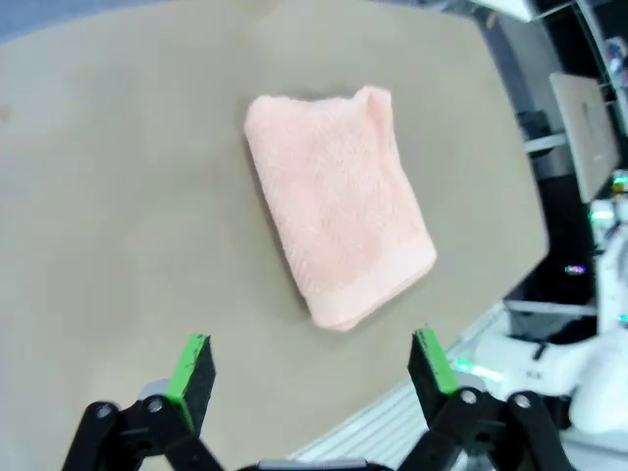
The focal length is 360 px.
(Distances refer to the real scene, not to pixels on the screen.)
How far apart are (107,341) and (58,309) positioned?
0.061 m

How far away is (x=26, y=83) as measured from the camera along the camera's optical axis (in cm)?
27.3

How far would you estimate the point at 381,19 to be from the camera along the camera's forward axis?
20.87 inches

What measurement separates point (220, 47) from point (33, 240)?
12.28 inches

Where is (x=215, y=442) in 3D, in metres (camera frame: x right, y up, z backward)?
(-0.112, -0.229, -0.353)

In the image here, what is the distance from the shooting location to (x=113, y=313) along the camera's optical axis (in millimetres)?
316

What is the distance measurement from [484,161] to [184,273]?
0.575 meters

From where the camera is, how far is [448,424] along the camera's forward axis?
0.090 metres

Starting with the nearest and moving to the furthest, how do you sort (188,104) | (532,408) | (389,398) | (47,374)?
(532,408), (47,374), (188,104), (389,398)

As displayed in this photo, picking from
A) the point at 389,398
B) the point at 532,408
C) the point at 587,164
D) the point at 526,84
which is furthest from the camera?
the point at 526,84

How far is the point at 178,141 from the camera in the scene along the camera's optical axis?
0.361 meters

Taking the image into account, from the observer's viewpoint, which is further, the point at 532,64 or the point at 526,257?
the point at 532,64

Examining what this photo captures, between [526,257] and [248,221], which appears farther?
[526,257]

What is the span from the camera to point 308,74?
0.448 metres

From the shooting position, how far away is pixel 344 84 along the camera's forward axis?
47.7 centimetres

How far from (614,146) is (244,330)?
242.7 cm

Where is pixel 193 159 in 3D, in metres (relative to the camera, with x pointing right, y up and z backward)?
(-0.131, 0.089, -0.369)

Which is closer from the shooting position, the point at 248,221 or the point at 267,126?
the point at 267,126

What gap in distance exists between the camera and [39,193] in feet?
0.932

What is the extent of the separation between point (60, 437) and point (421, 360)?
37.5 centimetres

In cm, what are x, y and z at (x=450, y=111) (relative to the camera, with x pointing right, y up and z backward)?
(25.2, 23.8, -59.2)

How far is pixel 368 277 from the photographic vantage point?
388 mm

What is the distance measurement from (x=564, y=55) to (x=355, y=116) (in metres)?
3.884
